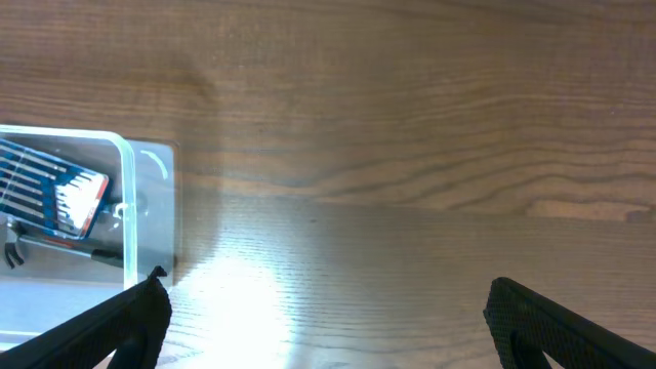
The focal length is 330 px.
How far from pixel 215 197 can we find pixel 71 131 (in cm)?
17.4

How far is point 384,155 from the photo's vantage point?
34.3cm

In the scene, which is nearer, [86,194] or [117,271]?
[86,194]

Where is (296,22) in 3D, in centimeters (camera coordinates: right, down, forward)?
(-2.8, -16.2, 33.3)

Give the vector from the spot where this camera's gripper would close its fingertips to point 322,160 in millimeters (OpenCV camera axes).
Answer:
(-3, -58, 252)

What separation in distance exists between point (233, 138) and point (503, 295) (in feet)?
1.013

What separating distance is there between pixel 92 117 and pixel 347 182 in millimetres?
281

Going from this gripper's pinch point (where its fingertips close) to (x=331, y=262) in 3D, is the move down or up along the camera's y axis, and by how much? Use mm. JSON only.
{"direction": "down", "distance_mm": 51}

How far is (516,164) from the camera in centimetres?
33.8

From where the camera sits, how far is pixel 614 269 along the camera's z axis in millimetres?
345

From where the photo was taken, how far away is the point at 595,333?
63 mm

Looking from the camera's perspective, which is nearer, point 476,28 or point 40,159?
point 476,28

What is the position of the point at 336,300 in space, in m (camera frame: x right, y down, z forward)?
(0.013, 0.128, 0.362)

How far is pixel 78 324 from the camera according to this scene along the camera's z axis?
0.222 feet

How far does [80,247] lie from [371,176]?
330 millimetres

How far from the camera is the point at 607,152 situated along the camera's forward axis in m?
0.333

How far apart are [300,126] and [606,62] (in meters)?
0.308

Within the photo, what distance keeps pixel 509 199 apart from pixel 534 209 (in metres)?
0.028

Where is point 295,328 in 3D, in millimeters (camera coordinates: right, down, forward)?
(-32, 161, 367)

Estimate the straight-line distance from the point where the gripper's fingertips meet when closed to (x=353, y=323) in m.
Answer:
0.296

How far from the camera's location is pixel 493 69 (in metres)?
0.329

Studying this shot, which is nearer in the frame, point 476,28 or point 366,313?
point 476,28

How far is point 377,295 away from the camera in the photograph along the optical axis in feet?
1.178

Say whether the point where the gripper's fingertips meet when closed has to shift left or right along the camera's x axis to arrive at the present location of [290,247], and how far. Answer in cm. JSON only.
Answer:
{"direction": "left", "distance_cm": 3.7}

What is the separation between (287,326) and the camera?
367 millimetres
